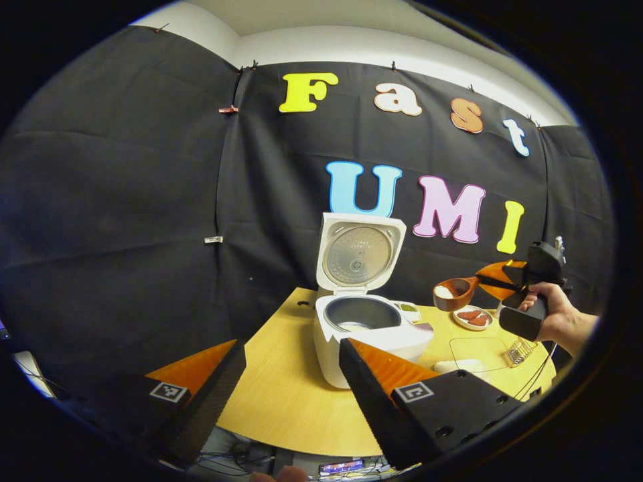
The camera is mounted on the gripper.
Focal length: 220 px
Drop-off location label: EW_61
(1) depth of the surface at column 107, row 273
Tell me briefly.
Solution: The depth of the surface at column 107, row 273 is 39.6 cm.
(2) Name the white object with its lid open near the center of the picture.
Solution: It is a rice cooker.
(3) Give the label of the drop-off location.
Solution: EW_61
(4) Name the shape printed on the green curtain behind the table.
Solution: The curtain is black, with colorful letters on it.
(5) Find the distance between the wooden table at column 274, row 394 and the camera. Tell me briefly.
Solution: The range from the camera to the wooden table at column 274, row 394 is 35.1 cm.
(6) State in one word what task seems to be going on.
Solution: Cooking
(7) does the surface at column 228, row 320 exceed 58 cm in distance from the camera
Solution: Yes.
